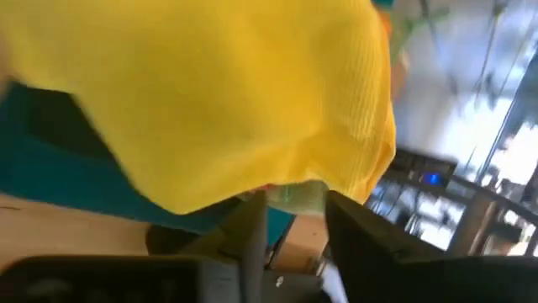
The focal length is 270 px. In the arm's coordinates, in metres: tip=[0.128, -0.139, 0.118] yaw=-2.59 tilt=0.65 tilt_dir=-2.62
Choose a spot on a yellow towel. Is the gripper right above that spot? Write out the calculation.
Yellow towel: at (210, 100)
Going straight down, the gripper lands at: (251, 171)
Offset right in the image ≈ -0.017 m
Offset up in the image ≈ 0.036 m
Image right, in the arm's axes = (cos(yaw), sin(yaw)) = (cos(-2.59), sin(-2.59)) = (-0.852, -0.524)
Image up, in the arm's axes = (-sin(yaw), cos(yaw)) = (0.524, -0.852)
Move = offset right × image right + offset up × image up = -0.017 × (-0.852, -0.524) + 0.036 × (0.524, -0.852) = (0.033, -0.022) m
Goal = tip + move = (0.128, -0.139) + (0.033, -0.022) = (0.161, -0.161) m
Distance to move = √(0.033² + (-0.022)²) = 0.040 m
Lined up (within 0.02 m)? 0.040 ≥ 0.02, so no
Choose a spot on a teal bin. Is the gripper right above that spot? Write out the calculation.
Teal bin: at (50, 176)
Going straight down, the gripper lands at: (251, 171)
Offset right in the image ≈ -0.079 m
Offset up in the image ≈ -0.001 m
Image right, in the arm's axes = (cos(yaw), sin(yaw)) = (cos(-2.59), sin(-2.59)) = (-0.852, -0.524)
Image up, in the arm's axes = (-sin(yaw), cos(yaw)) = (0.524, -0.852)
Move = offset right × image right + offset up × image up = -0.079 × (-0.852, -0.524) + (-0.001) × (0.524, -0.852) = (0.067, 0.042) m
Goal = tip + move = (0.128, -0.139) + (0.067, 0.042) = (0.195, -0.097) m
Distance to move = √(0.067² + 0.042²) = 0.079 m
Lined up (within 0.02 m)? 0.079 ≥ 0.02, so no
